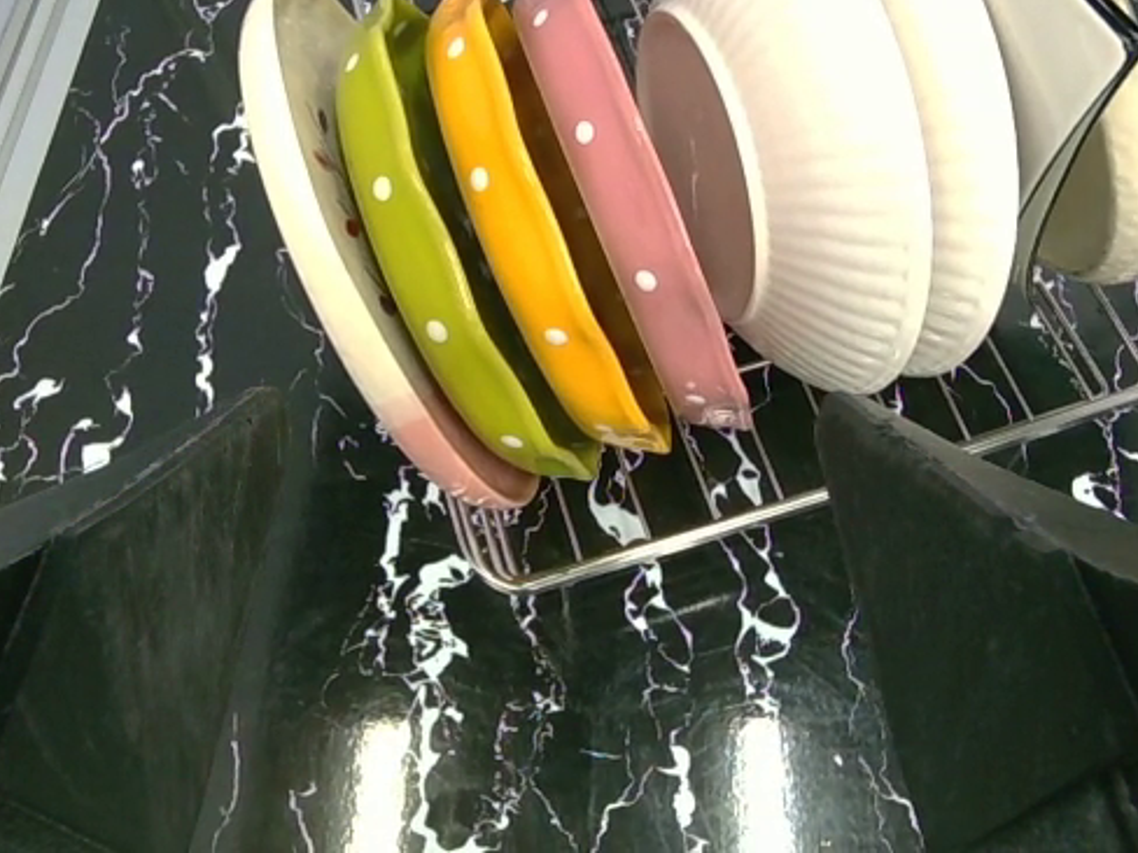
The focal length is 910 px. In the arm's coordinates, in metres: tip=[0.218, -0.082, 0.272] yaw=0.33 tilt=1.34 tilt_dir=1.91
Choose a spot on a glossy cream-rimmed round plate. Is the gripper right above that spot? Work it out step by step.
Glossy cream-rimmed round plate: pixel (297, 26)
Where the gripper would land: (569, 631)
Gap right in the picture ~ -0.087 m
Gap up in the picture ~ 0.156 m
Picture right, in the arm's axes = (cos(yaw), sin(yaw)) = (cos(0.33), sin(0.33)) = (0.946, 0.324)
Picture up, in the arm's axes = (-sin(yaw), cos(yaw)) = (-0.324, 0.946)
Move = gap right * picture right + gap up * picture up = -0.087 * (0.946, 0.324) + 0.156 * (-0.324, 0.946) = (-0.133, 0.119) m
New position = tip + move = (0.218, -0.082) + (-0.133, 0.119) = (0.085, 0.037) m
Length of the move = sqrt((-0.133)**2 + 0.119**2) = 0.178 m
Lined up (within 0.02 m)? 0.178 >= 0.02, so no
